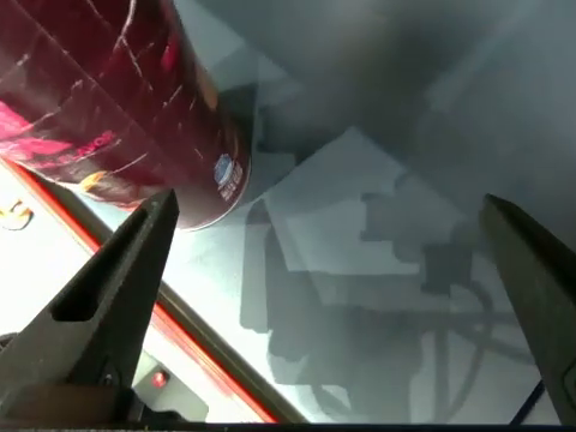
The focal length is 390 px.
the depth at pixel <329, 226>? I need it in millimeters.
Roughly 203 mm.

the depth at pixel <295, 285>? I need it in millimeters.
Roughly 196 mm.

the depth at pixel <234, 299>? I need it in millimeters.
Roughly 196 mm.

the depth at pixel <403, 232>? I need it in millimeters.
Roughly 201 mm.

